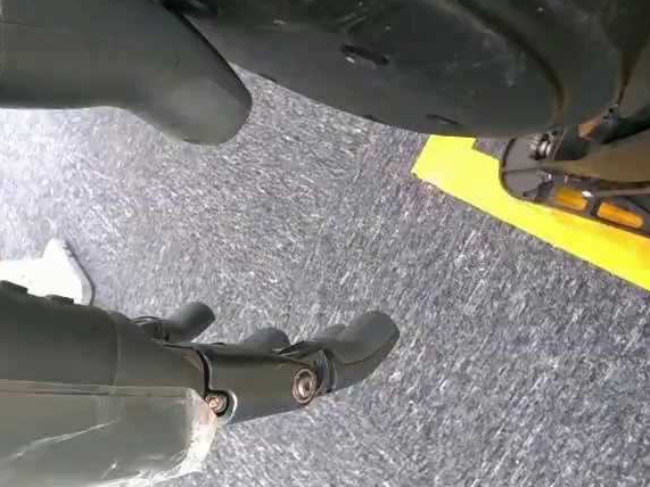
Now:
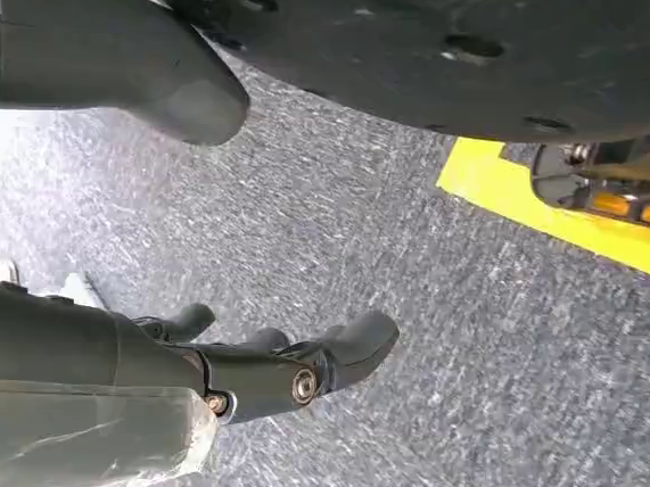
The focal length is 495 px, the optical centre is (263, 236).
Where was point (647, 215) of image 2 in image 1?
[601, 212]
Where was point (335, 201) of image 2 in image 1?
[314, 182]
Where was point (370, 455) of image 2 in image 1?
[332, 426]
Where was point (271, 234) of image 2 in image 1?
[251, 211]
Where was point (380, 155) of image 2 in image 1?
[360, 138]
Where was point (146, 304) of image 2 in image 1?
[124, 273]
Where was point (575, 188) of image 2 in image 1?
[539, 182]
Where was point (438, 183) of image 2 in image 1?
[413, 170]
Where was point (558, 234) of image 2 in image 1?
[521, 226]
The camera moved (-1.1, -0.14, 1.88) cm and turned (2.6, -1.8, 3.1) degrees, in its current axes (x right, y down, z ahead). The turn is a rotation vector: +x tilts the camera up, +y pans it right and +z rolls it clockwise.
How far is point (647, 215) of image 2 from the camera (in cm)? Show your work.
Same point in image 1: (601, 212)
Lens distortion: small
Without the rotation = (601, 212) rotated by (-2.6, 1.8, -3.1) degrees = (622, 215)
Parallax in x = 622 − 647 = -25 px
Pixels from centre = 622 − 263 = 359 px
Depth = (focal length × move right − pixels from centre × move ahead) ÷ parallax = (495 × (-1.1) − 359 × 1.88) ÷ (-25) = (-544.5 − 674.92) ÷ (-25) = -1219.42 ÷ (-25) = 48.8 cm
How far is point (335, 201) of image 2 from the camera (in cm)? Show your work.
Same point in image 1: (314, 182)
Lens distortion: small
Without the rotation = (314, 182) rotated by (-2.6, 1.8, -3.1) degrees = (327, 201)
Parallax in x = 327 − 335 = -8 px, too small to triangulate
Depth ≈ 88.1 cm
